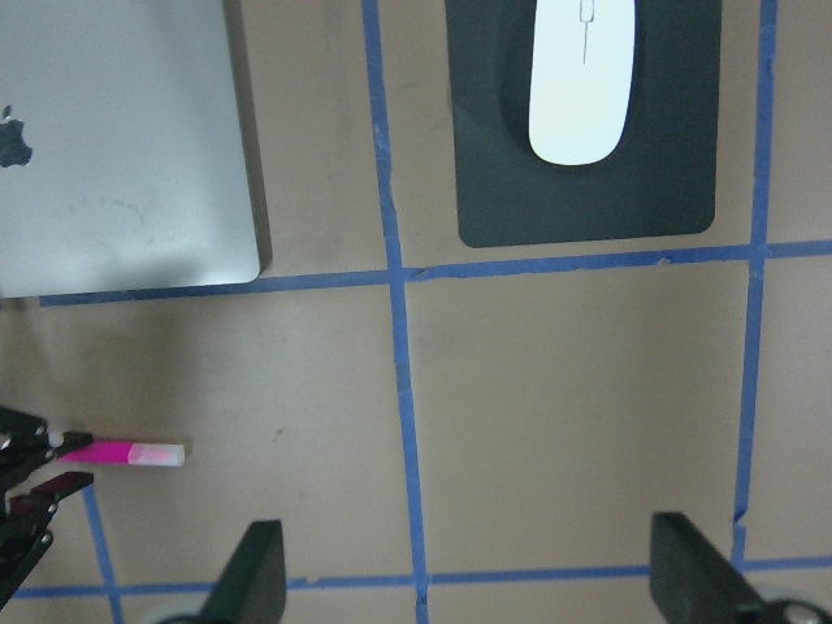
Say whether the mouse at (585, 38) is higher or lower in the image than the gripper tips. In the image, the mouse at (585, 38) appears higher than the gripper tips.
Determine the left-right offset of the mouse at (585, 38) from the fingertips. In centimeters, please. Approximately 8.3cm to the right.
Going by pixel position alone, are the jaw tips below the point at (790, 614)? No.
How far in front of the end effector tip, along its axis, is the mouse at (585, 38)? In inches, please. 8.2in from the fingertips.
